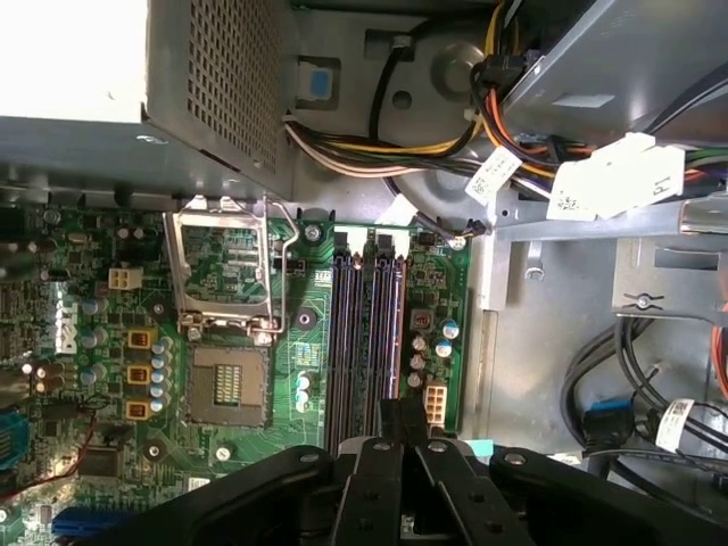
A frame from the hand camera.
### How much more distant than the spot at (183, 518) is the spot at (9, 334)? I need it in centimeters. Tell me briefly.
In this image, the spot at (9, 334) is behind the spot at (183, 518) by roughly 14.9cm.

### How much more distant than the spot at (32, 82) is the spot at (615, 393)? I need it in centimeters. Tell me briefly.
In this image, the spot at (615, 393) is behind the spot at (32, 82) by roughly 16.2cm.

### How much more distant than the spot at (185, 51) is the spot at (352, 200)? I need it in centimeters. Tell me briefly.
In this image, the spot at (352, 200) is behind the spot at (185, 51) by roughly 13.6cm.

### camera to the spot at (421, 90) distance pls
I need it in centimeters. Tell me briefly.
Seen from the camera, the spot at (421, 90) lies at a depth of 22.9cm.

